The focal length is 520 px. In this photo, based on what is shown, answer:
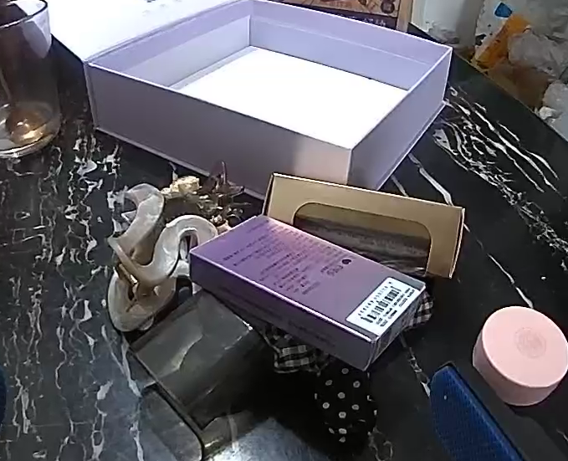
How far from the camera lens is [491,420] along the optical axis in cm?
8.9

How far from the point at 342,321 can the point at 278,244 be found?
5.7cm

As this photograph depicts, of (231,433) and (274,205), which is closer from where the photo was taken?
(231,433)

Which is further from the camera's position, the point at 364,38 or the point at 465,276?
the point at 364,38

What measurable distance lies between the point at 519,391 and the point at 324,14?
15.22 inches

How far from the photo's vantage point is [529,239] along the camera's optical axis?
1.043ft

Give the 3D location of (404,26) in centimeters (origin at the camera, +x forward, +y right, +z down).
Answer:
(50.4, 13.2, -21.2)

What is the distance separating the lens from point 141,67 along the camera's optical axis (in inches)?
15.95

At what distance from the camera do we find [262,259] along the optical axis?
0.699ft

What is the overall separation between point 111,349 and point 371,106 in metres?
0.303

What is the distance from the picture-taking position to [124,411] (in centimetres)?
21.2

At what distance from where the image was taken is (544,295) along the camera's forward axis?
0.280 metres

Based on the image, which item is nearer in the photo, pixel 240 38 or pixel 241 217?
pixel 241 217

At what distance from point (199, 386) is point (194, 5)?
37.8 cm

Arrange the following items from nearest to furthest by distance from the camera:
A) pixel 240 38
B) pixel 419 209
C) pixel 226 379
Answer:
pixel 226 379
pixel 419 209
pixel 240 38

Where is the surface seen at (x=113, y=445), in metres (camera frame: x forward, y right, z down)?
(0.198, -0.071, 0.093)

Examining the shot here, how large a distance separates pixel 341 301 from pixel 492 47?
86.59 inches

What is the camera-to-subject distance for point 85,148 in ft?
1.217

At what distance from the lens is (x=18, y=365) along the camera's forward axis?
0.730 feet

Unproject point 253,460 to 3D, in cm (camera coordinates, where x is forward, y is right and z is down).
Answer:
(20.0, -1.0, 9.7)

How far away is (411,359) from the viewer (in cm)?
24.5

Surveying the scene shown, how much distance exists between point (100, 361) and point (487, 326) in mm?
187

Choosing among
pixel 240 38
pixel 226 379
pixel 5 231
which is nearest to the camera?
pixel 226 379
